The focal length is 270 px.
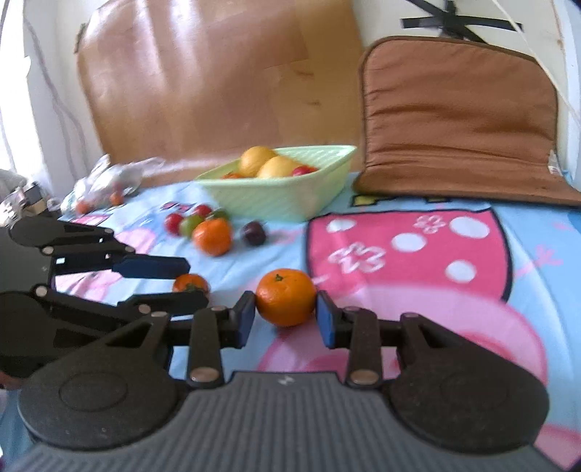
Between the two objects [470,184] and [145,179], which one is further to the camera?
[145,179]

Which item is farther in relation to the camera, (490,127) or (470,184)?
(490,127)

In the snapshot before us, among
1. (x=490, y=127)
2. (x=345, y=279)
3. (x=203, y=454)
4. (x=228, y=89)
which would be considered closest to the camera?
(x=203, y=454)

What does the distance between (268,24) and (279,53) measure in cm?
5.8

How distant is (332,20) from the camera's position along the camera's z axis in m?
0.321

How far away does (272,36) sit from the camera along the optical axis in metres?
0.366

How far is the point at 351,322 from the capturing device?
0.093 metres

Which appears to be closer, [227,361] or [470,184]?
[227,361]

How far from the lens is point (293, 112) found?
0.452 metres

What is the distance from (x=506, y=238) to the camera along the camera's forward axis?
180 millimetres

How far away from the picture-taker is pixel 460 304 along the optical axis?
0.141 meters

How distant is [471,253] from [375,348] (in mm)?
165

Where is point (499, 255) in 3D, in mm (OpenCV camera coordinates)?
(172, 16, 166)

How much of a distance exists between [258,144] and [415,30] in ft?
1.195

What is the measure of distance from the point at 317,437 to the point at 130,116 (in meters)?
0.750

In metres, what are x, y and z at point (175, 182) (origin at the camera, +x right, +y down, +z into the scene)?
(-0.251, -0.121, 0.578)

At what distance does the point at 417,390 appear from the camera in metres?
0.048

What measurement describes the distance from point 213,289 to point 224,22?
1.520 feet

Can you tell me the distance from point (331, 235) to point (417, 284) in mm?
98

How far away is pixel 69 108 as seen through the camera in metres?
0.613

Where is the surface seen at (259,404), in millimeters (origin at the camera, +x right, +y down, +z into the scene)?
(-5, 35, 48)

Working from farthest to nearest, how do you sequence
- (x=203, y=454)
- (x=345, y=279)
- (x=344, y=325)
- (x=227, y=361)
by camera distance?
(x=345, y=279), (x=227, y=361), (x=344, y=325), (x=203, y=454)

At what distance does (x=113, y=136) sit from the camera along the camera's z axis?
2.063 feet
